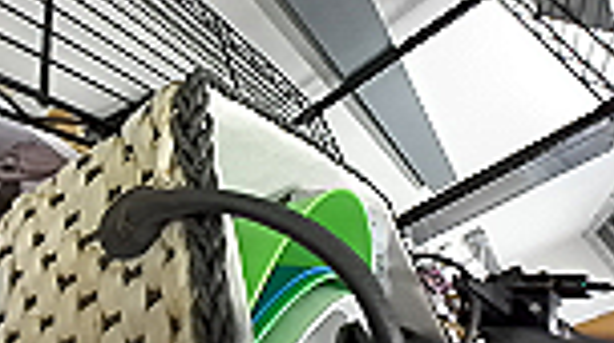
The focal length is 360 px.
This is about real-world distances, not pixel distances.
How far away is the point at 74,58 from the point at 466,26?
2.616 ft

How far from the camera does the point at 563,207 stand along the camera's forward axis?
2843 millimetres

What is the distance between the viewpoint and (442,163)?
1.330m

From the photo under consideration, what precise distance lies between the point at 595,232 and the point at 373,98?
426.7cm

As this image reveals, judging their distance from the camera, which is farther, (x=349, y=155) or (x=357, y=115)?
(x=349, y=155)

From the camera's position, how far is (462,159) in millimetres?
1409

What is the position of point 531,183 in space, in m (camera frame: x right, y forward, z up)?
(1.248, 2.022, -0.069)

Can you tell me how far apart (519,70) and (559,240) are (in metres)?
3.795

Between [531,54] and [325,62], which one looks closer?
[325,62]

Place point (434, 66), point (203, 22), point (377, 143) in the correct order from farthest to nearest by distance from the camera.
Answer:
point (377, 143) > point (434, 66) > point (203, 22)

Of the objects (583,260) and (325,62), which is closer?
(325,62)

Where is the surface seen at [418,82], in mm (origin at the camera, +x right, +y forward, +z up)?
(284, 937, 227)

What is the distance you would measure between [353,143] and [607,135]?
4.946 feet

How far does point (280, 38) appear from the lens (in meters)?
0.723

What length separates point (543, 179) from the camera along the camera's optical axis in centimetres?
201.8

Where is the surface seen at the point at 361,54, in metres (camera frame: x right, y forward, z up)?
(0.113, 0.763, 0.244)

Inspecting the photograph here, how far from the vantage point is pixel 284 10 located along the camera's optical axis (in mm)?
676

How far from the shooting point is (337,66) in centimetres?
77.2

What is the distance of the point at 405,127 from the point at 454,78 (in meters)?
0.178

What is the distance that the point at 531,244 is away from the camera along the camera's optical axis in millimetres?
3524

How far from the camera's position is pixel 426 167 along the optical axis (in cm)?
130.6

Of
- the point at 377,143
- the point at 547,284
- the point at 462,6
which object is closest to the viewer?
the point at 547,284

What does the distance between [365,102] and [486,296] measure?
1.853 feet
